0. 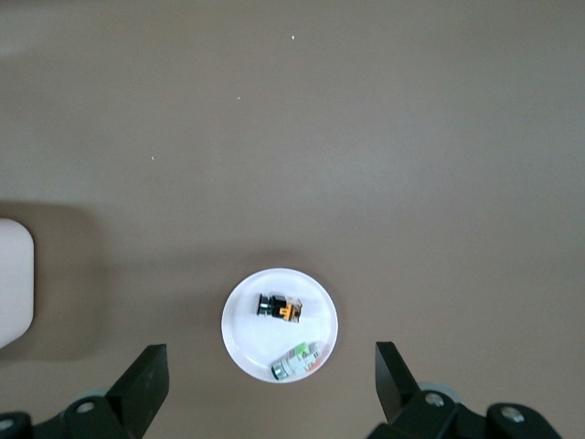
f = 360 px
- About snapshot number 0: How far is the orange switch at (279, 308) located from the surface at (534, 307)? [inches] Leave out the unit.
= 16.4
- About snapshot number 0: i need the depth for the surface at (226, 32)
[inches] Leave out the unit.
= 22.0
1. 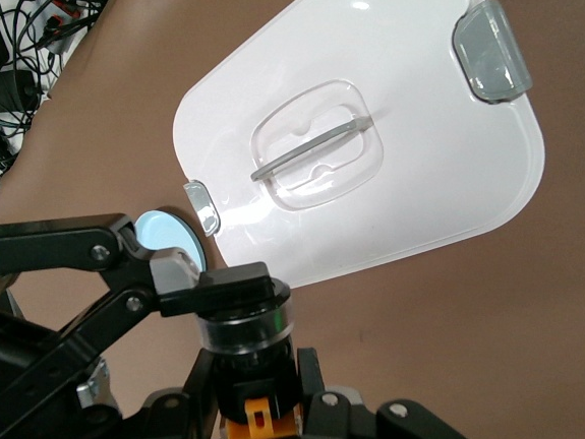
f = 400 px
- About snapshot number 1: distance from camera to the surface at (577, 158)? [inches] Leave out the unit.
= 15.4
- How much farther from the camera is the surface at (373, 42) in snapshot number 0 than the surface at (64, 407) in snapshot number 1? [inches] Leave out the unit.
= 16.1
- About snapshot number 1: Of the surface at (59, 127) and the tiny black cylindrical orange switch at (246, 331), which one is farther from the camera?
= surface at (59, 127)
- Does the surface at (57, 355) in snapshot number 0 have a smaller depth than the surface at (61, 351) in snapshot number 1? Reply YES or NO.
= NO.
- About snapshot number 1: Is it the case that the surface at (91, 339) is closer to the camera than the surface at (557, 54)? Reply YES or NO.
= YES.
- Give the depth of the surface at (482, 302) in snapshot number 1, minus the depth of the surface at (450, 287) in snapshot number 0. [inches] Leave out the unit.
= -4.0
